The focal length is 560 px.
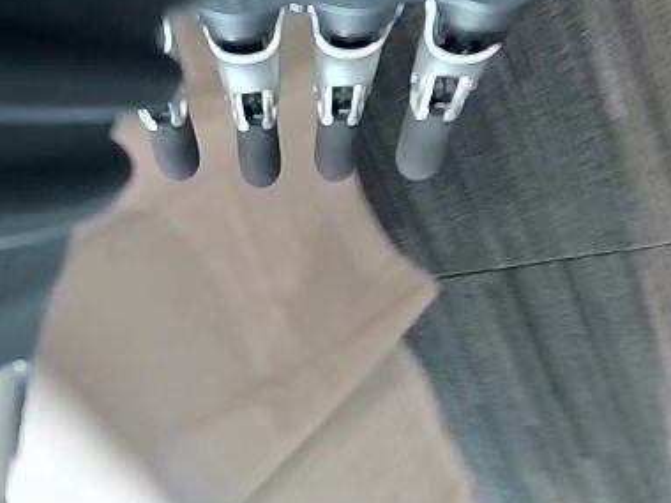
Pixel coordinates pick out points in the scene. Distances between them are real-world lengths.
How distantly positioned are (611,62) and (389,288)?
34.2 cm

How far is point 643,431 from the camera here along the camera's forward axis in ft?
2.645

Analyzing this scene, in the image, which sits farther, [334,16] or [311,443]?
[311,443]

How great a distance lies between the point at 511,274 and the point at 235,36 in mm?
730

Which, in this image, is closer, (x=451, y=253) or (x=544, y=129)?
(x=544, y=129)

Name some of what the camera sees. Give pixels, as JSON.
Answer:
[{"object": "beige skirt", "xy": [246, 382]}, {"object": "floor", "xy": [599, 258]}]

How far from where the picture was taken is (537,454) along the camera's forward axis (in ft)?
3.040

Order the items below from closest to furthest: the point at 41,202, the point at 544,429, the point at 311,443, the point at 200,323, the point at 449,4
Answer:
the point at 41,202 → the point at 449,4 → the point at 200,323 → the point at 311,443 → the point at 544,429

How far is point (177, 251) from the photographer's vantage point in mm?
381

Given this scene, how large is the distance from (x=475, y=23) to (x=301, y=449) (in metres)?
0.388

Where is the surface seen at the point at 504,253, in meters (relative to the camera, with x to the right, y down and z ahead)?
(0.221, 0.003, 0.787)

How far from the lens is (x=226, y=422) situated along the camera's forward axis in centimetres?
37.4

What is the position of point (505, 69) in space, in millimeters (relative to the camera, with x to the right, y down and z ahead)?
(187, -203, 669)

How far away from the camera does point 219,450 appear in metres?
0.358

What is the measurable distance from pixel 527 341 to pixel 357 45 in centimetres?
77.5

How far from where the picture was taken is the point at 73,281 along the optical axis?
328 millimetres

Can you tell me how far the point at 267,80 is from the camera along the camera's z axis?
13.7cm

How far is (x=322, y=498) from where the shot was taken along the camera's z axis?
1.487 ft
